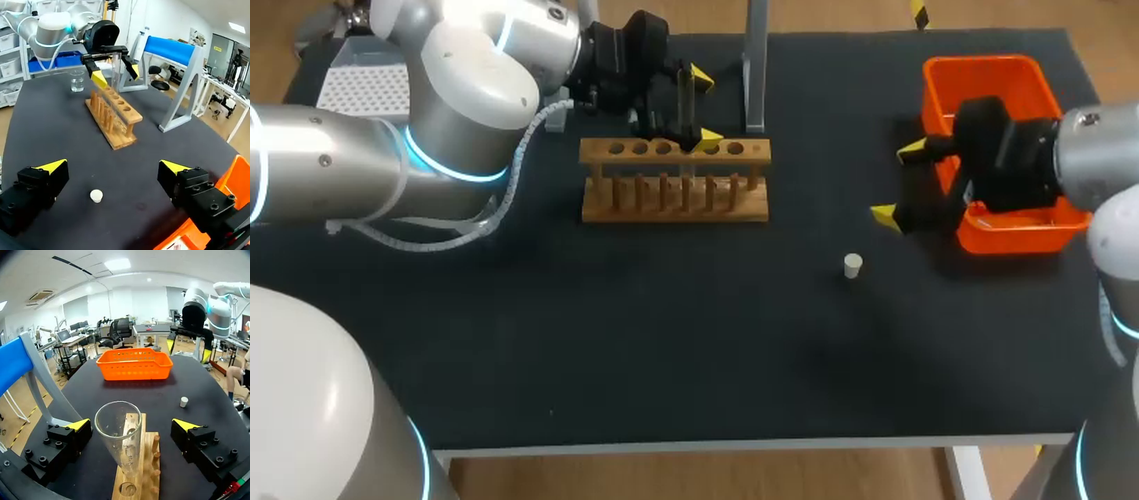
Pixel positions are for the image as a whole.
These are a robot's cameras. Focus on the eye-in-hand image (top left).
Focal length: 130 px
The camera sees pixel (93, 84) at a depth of 607mm.
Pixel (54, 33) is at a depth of 264mm.
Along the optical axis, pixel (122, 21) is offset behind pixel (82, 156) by 1713mm.
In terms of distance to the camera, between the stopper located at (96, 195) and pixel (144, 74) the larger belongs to pixel (144, 74).
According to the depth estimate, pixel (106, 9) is 1230mm from the camera.
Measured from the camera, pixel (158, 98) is 564mm away.
